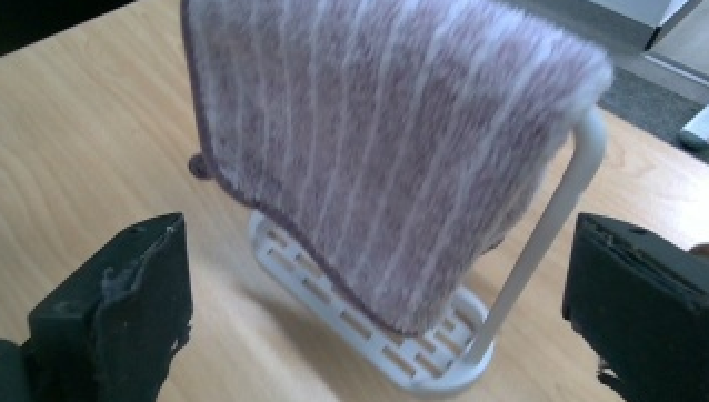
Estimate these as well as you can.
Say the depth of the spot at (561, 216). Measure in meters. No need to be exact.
roughly 0.16 meters
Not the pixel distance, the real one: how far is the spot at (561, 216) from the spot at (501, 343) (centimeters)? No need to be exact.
roughly 14 centimeters
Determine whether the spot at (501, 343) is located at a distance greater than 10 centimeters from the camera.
yes
